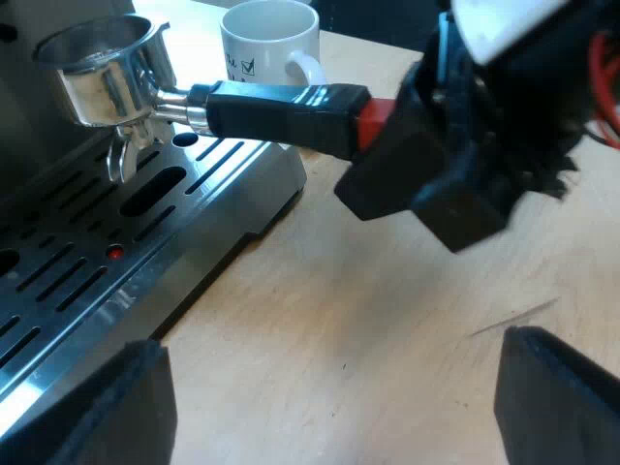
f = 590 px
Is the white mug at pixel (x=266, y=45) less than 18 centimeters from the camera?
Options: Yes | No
No
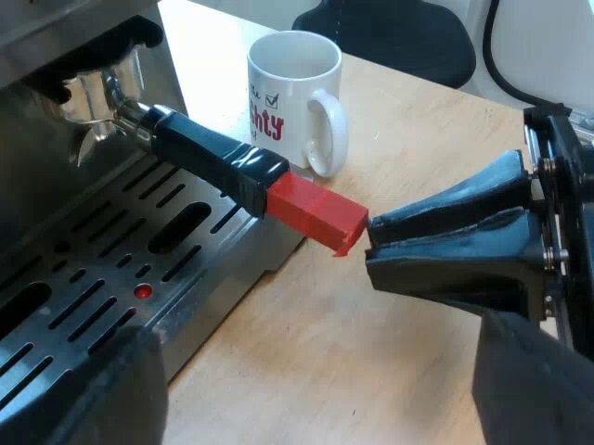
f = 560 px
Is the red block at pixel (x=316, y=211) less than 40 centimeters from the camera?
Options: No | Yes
Yes
